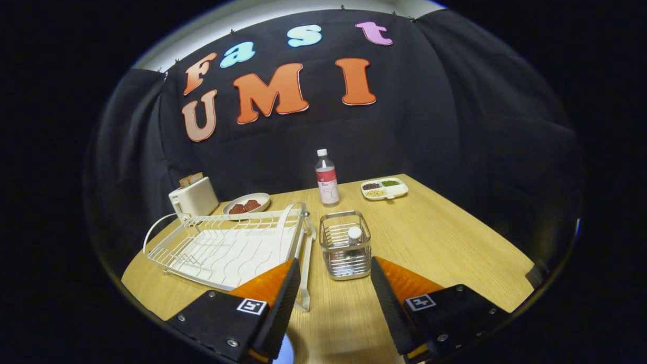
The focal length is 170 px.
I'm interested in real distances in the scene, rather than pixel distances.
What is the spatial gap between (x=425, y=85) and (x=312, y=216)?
2.764ft

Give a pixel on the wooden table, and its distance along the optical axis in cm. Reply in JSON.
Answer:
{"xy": [442, 241], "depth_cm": 25.7}

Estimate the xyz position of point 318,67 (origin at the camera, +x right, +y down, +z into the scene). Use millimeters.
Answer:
(-30, -581, 601)

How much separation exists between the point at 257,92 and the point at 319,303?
33.93 inches

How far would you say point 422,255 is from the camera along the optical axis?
0.242 meters

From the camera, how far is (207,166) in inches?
30.60

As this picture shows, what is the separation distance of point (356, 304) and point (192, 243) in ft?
1.584

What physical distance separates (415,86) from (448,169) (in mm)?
505

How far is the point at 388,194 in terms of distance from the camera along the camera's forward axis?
1.605 ft

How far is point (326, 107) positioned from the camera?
670mm

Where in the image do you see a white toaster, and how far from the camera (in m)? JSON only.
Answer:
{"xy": [194, 199], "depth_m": 0.519}

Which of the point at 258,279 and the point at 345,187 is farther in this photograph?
the point at 345,187

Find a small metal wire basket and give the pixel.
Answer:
(345, 252)

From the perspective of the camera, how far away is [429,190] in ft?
1.580

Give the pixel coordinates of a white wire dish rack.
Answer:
(222, 246)

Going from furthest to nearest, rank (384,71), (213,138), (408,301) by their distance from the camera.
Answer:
1. (213,138)
2. (384,71)
3. (408,301)

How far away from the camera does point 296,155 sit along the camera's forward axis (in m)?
0.746

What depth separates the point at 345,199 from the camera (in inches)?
21.89

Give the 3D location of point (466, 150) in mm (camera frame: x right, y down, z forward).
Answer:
(683, -186, 611)

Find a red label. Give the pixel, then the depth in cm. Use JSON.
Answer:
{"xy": [327, 178], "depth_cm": 49.1}

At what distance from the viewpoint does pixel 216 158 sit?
762 millimetres

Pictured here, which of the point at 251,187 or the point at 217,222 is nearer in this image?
the point at 217,222
